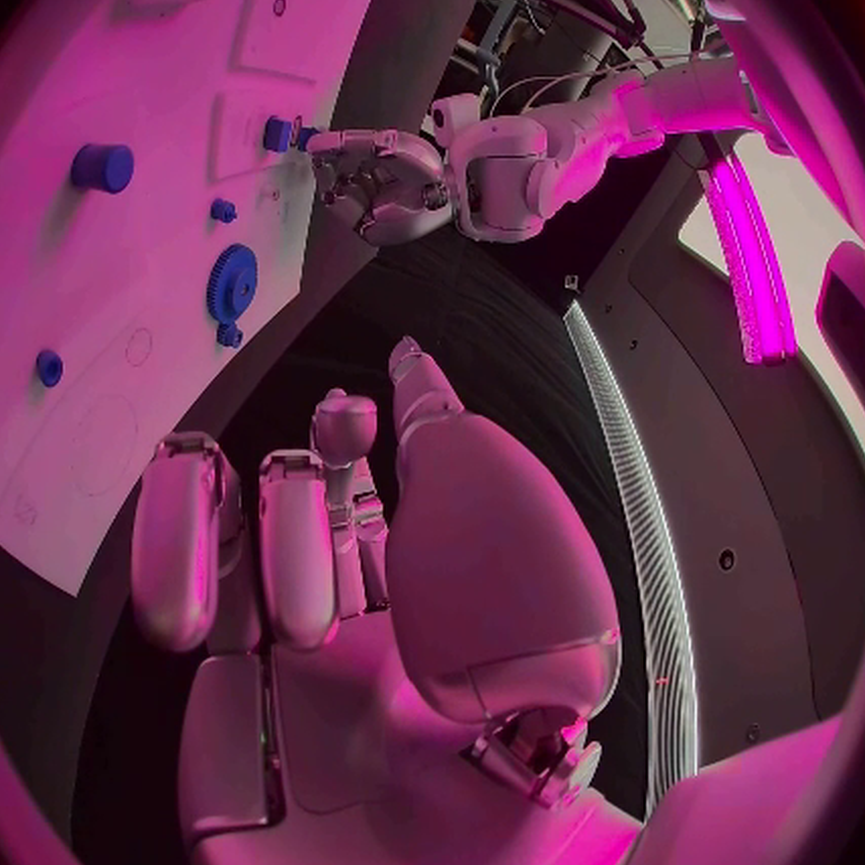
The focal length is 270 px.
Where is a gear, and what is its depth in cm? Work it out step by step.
Position in the image: (231, 280)
Endpoints: (231, 246), (231, 323)
Span in the image = 323 - 246 = 77 px
True span ≈ 5.7 cm
Depth = focal length * true span / span in the image = 270 * 5.7 / 77 = 20.0 cm
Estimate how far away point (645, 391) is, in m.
1.358
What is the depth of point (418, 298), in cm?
118.3
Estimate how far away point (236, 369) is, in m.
0.294
